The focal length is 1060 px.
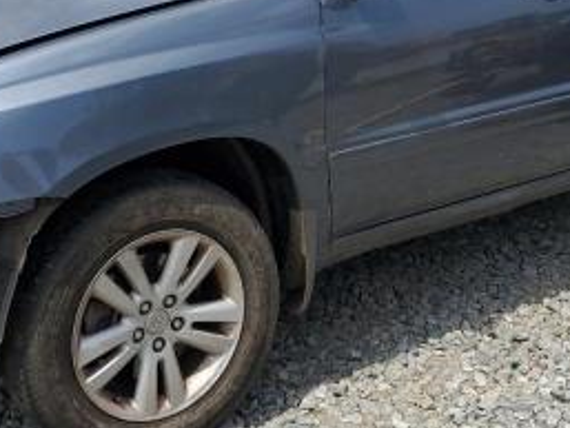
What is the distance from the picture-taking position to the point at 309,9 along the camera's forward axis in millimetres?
3015

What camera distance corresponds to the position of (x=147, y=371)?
2959mm

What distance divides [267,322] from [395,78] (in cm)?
83

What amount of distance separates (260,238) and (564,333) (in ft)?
4.31

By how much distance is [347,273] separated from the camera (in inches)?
165

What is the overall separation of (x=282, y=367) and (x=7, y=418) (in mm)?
889

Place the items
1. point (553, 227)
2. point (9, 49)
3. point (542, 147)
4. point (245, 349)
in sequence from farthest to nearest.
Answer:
point (553, 227) → point (542, 147) → point (245, 349) → point (9, 49)

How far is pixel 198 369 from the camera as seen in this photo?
310cm

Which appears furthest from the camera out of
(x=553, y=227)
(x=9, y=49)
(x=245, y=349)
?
(x=553, y=227)

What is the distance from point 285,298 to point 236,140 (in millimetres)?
612

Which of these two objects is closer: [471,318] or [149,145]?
[149,145]

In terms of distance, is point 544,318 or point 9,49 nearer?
point 9,49

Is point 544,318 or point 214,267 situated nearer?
point 214,267

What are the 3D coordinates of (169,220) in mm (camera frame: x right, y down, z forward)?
(-309, 17, 2842)

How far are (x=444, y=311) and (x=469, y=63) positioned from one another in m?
0.98

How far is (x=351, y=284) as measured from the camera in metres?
4.10

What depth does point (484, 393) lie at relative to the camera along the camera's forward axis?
3.39m

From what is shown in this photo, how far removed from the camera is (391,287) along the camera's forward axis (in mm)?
4087

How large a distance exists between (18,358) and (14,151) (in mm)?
567

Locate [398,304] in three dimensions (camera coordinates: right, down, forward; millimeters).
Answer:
(414, 330, 3953)

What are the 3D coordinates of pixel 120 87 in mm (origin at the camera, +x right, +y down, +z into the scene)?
(-417, -321, 2664)

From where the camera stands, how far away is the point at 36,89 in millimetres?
2547

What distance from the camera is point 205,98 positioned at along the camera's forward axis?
9.25 feet
